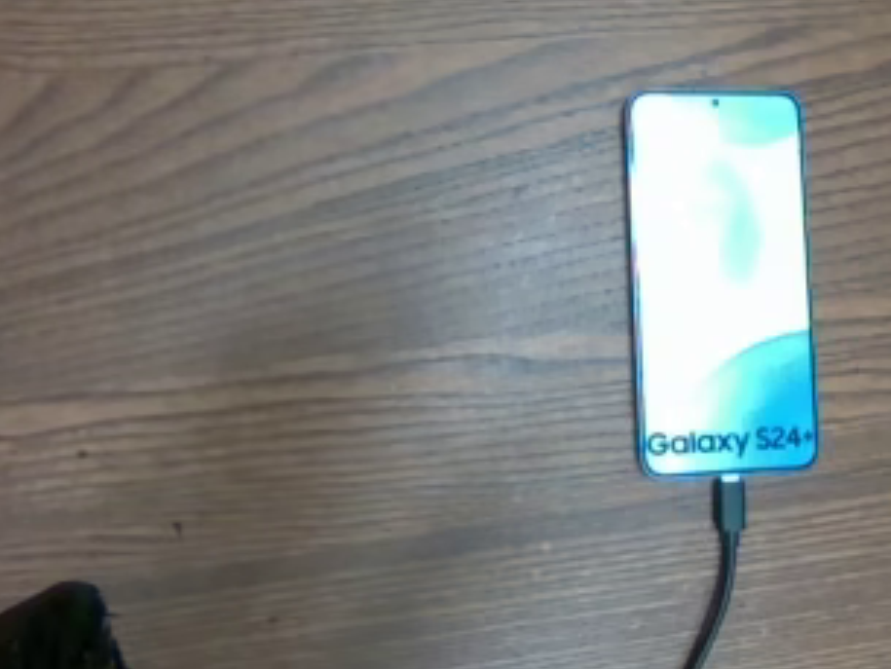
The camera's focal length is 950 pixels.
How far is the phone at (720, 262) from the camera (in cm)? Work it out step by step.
True size ≈ 15.7 cm
Endpoints: (713, 95), (729, 471)
Size in pixels = √((729 − 713)² + (471 − 95)²) = 376 px
Distance = focal length × true size / size in pixels = 950 × 15.7 / 376 = 39.7 cm
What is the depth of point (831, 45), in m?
0.418
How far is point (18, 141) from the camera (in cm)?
36.1
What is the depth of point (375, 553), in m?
0.372
